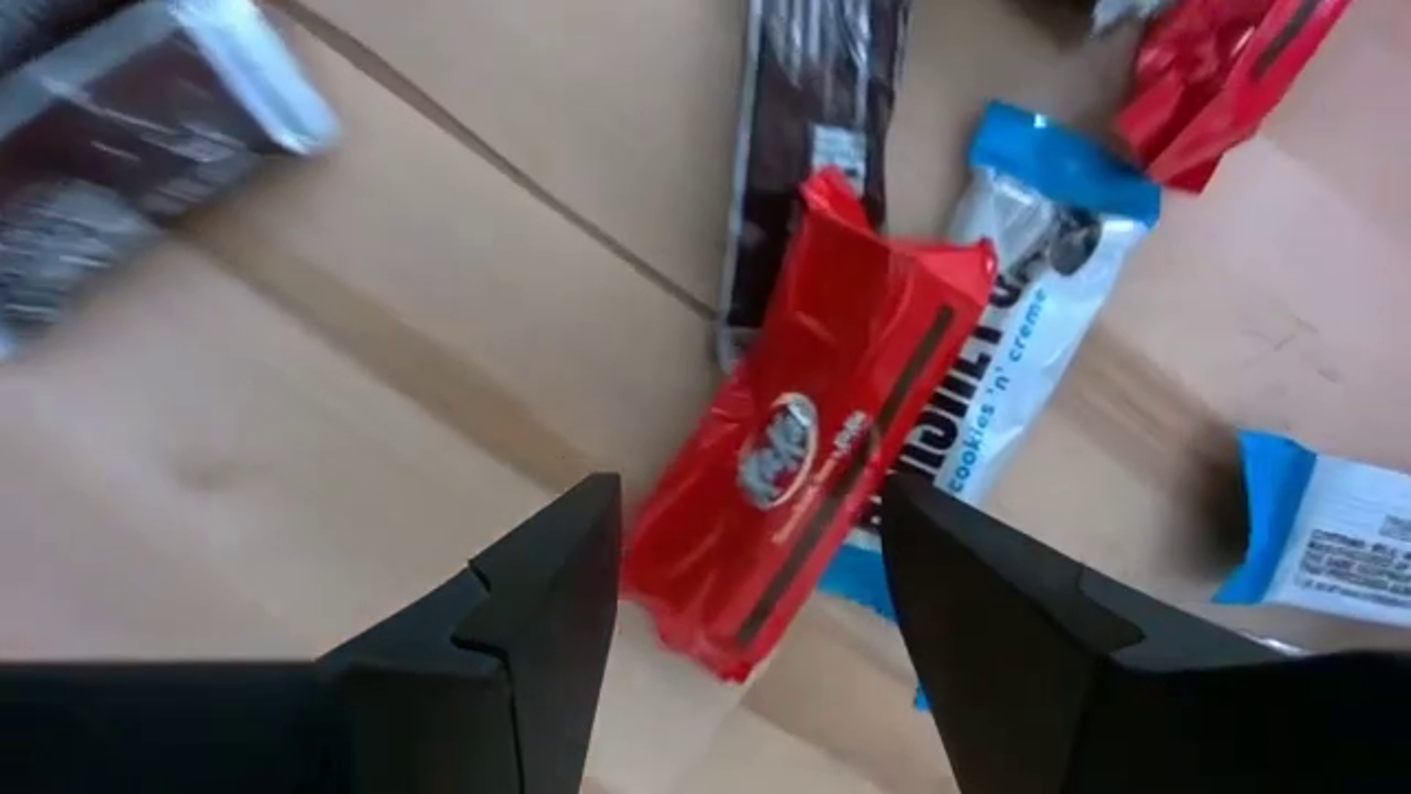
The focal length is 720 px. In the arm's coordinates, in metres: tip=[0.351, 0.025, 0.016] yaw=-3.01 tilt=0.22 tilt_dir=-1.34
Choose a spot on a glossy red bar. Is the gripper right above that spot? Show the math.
Glossy red bar: pixel (805, 451)
Where the gripper would land: (768, 501)
Error right in the image: about 0.005 m
Error up in the image: about 0.008 m
Image right, in the arm's axes = (cos(yaw), sin(yaw)) = (cos(-3.01), sin(-3.01)) = (-0.991, -0.131)
Image up, in the arm's axes = (-sin(yaw), cos(yaw)) = (0.131, -0.991)
Move = error right * image right + error up * image up = 0.005 * (-0.991, -0.131) + 0.008 * (0.131, -0.991) = (-0.004, -0.009) m
New position = tip + move = (0.351, 0.025) + (-0.004, -0.009) = (0.347, 0.016) m
Length of the move = sqrt((-0.004)^2 + (-0.009)^2) = 0.010 m
Lined up (within 0.02 m)? 0.010 < 0.02, so yes
